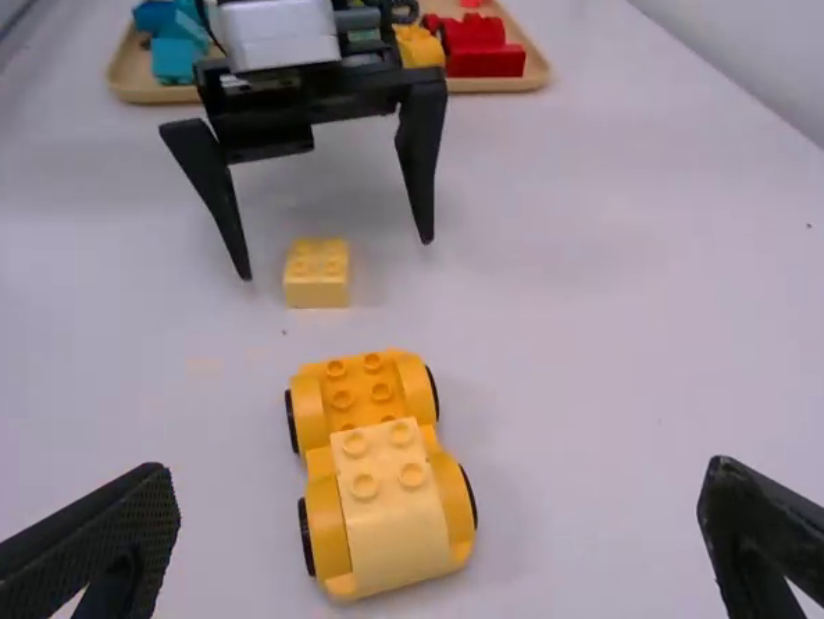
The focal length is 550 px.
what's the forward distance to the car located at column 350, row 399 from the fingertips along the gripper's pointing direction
109 millimeters
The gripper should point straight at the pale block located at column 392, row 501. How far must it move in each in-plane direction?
14 millimeters left, 66 millimeters down
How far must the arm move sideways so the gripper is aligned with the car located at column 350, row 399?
34 millimeters left
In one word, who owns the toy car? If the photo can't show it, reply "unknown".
Unknown
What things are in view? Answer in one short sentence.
A toy car with a block on it, a loose yellow block, black gripper fingers, and a tray of colourful blocks on a white surface.
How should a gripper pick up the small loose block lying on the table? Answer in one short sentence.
Close the fingers gently on two opposite sides of the block, then lift it straight up.
